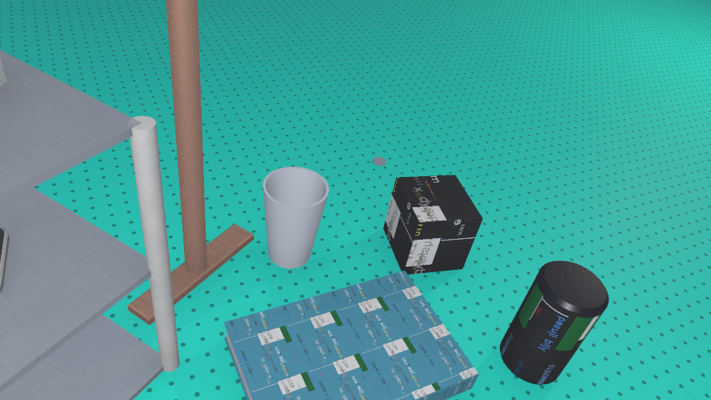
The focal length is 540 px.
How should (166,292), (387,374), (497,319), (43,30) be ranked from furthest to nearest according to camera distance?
1. (43,30)
2. (497,319)
3. (387,374)
4. (166,292)

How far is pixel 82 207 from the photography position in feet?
2.138

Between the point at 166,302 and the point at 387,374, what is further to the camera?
the point at 387,374

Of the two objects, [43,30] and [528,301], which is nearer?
[528,301]

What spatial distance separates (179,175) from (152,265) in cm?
11.7

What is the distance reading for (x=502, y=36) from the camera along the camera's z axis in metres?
1.302

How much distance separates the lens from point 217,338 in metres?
0.541

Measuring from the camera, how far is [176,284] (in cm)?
56.9

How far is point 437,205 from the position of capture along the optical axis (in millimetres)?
619

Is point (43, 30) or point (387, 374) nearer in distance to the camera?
point (387, 374)

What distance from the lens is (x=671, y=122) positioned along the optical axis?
1.077 metres

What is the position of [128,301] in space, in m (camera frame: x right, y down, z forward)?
(-0.235, 0.105, 0.559)

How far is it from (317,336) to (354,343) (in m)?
0.037

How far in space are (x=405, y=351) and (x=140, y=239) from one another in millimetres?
330

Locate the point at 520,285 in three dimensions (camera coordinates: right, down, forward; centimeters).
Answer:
(20.3, 10.5, 66.3)

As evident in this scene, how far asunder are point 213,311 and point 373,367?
0.178 m

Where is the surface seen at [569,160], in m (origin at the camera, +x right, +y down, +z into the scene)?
(0.359, -0.066, 0.905)

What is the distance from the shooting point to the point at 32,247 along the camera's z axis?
1.376 feet

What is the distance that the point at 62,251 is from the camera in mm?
421

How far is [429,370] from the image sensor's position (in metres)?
0.519

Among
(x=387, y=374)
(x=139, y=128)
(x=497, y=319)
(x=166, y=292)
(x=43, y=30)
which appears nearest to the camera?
(x=139, y=128)

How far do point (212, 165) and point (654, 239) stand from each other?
0.638 m

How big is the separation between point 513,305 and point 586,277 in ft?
0.452
